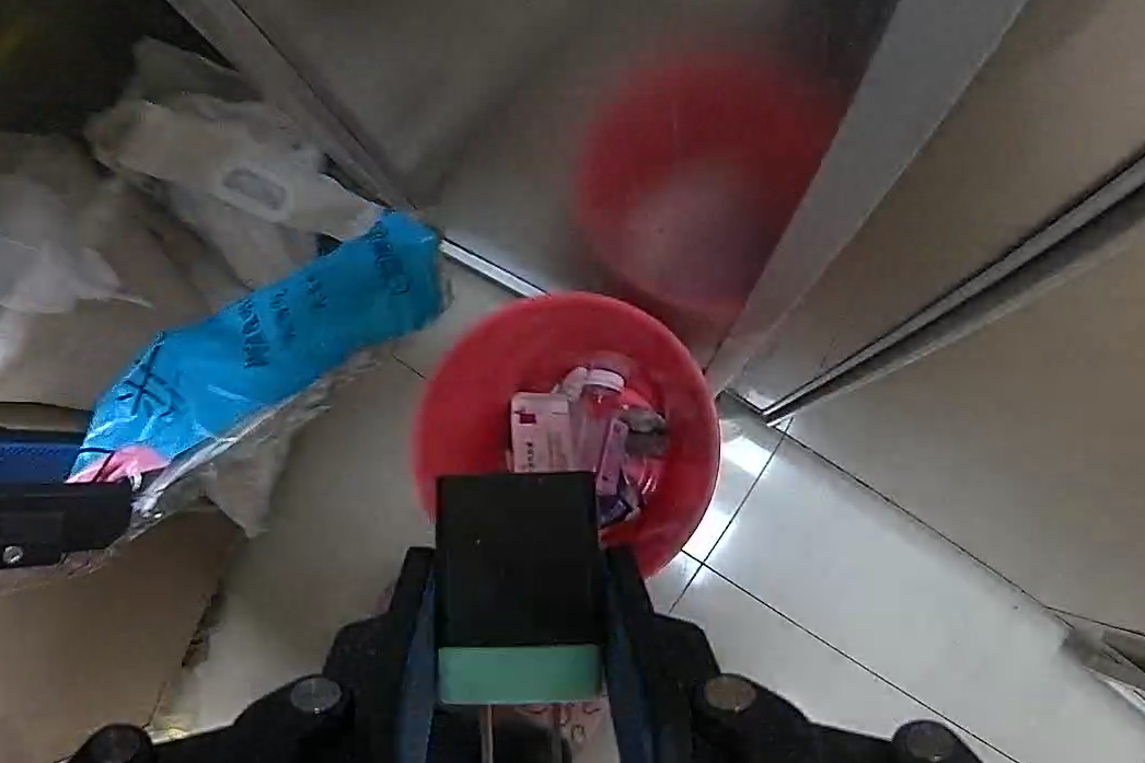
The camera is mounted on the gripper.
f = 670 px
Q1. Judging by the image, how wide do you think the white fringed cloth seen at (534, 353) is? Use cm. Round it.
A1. not in view

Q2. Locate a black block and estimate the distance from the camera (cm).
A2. (516, 557), 10 cm

